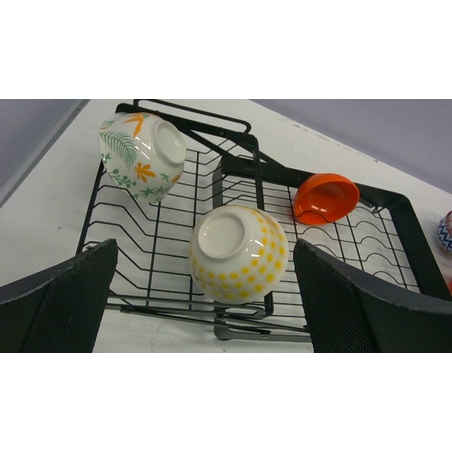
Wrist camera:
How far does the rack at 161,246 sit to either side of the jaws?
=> For the rack at 161,246: 75 millimetres to the left.
